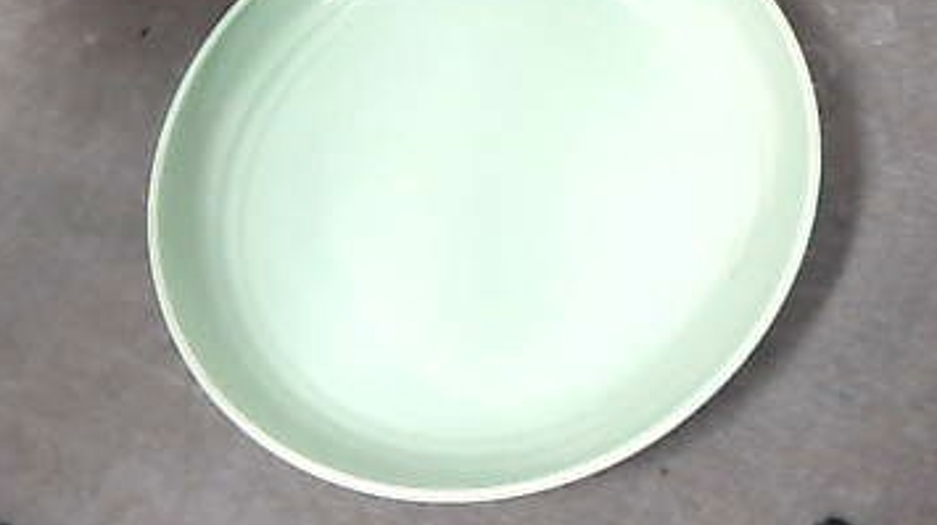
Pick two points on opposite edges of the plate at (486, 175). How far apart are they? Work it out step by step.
True size ≈ 19.9 cm
Edges: (151, 188), (816, 188)
Size in pixels = 816 - 151 = 665 px
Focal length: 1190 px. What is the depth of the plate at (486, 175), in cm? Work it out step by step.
Distance from the camera = focal length · true size / size in pixels = 1190 · 19.9 / 665 = 35.6 cm
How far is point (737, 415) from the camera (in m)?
0.330
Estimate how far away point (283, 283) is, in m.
0.372
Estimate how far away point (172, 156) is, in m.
0.378
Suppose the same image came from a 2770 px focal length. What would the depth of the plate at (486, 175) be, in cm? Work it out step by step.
Distance from the camera = focal length · true size / size in pixels = 2770 · 19.9 / 665 = 82.9 cm
